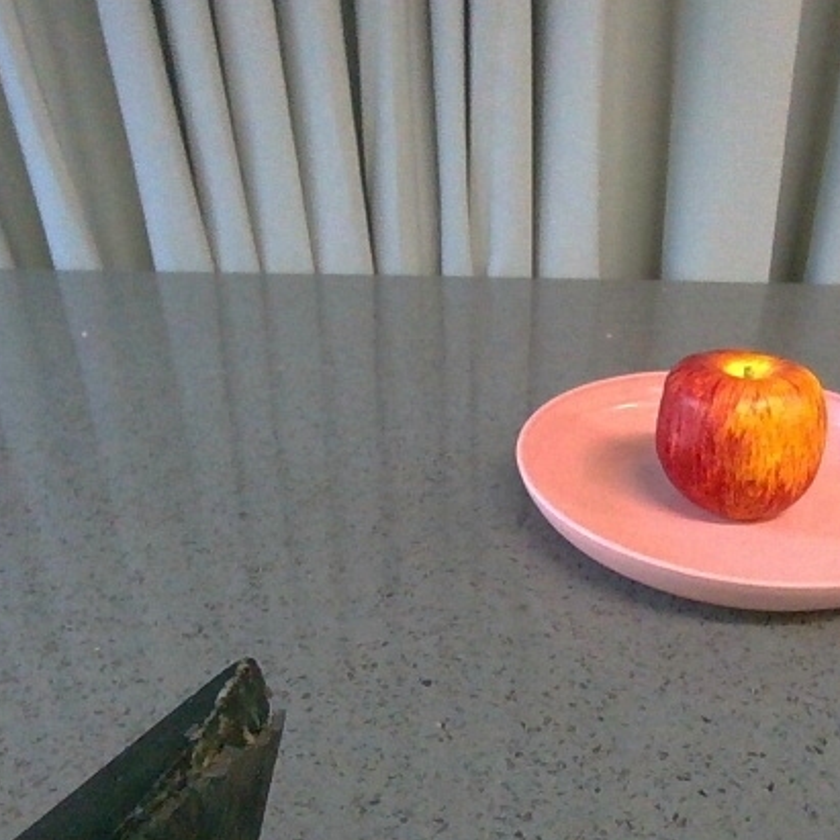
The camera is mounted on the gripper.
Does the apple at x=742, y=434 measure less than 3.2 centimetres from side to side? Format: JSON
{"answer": false}
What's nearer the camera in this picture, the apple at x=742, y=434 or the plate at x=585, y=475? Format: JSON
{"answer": "apple"}
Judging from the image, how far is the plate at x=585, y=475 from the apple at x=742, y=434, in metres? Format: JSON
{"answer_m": 0.085}
